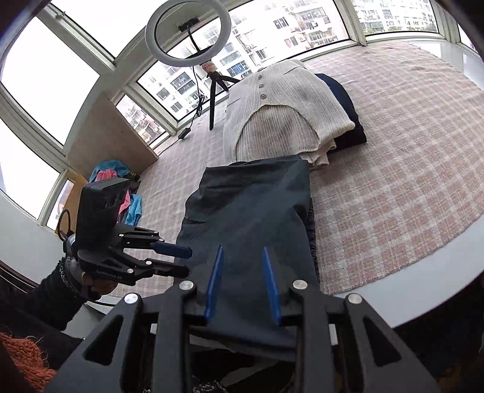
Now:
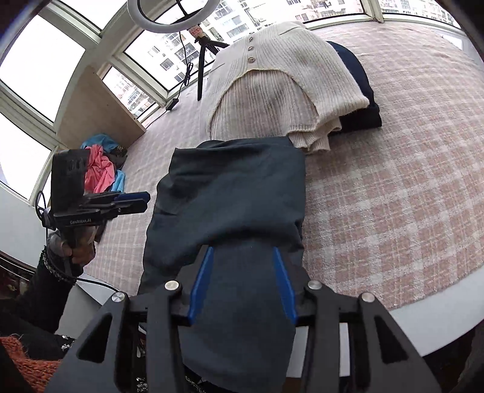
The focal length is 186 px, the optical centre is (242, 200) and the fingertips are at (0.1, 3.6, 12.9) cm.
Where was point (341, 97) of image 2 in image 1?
[334, 123]
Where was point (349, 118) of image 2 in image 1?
[341, 137]
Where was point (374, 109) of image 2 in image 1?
[359, 129]
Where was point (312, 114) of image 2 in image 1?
[315, 138]
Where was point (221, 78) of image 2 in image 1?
[240, 111]
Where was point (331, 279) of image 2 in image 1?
[341, 256]
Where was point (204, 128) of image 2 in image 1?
[230, 152]
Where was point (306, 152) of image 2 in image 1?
[311, 167]
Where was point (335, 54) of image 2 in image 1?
[328, 89]
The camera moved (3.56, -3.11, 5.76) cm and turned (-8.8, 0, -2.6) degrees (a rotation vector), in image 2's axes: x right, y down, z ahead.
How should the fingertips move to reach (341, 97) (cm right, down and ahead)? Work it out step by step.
Same point in image 1: (334, 123)
Lens distortion: too large to triangulate
Depth by eye: about 14.8 cm
Right of the camera: about 10.1 cm
Down from the camera: about -10.5 cm
From the fingertips = (right, down, depth) - fingertips = (10.1, -10.5, 14.8) - (0.1, 3.6, 12.9) = (10.0, -14.1, 1.9) cm
Would the fingertips close on that exact spot? no
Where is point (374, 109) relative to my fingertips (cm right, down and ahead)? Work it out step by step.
Same point in image 1: (359, 129)
Lens distortion: too large to triangulate
Depth by eye: about 15.8 cm
Right of the camera: about 15.6 cm
Down from the camera: about -10.7 cm
From the fingertips = (right, down, depth) - fingertips = (15.6, -10.7, 15.8) - (0.1, 3.6, 12.9) = (15.5, -14.3, 2.9) cm
Would the fingertips close on that exact spot? no
